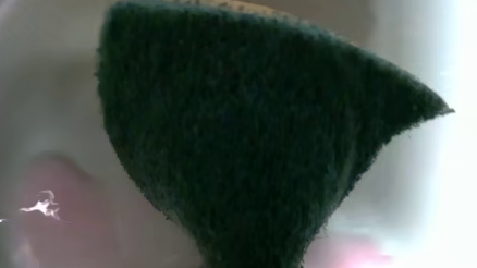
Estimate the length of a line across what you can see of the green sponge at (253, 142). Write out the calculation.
Physical size ~ 5.8 cm
Edges: (106, 21), (334, 209)
Size in the image = sqrt((334 - 106)**2 + (209 - 21)**2) = 296 px
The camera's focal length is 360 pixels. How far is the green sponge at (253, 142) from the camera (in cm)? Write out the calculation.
Depth = focal length * physical size / size in the image = 360 * 5.8 / 296 = 7.1 cm
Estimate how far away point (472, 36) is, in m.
0.101
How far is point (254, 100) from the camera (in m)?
0.064
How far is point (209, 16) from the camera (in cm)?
6.4
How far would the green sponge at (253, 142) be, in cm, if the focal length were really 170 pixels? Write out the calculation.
Depth = focal length * physical size / size in the image = 170 * 5.8 / 296 = 3.3 cm
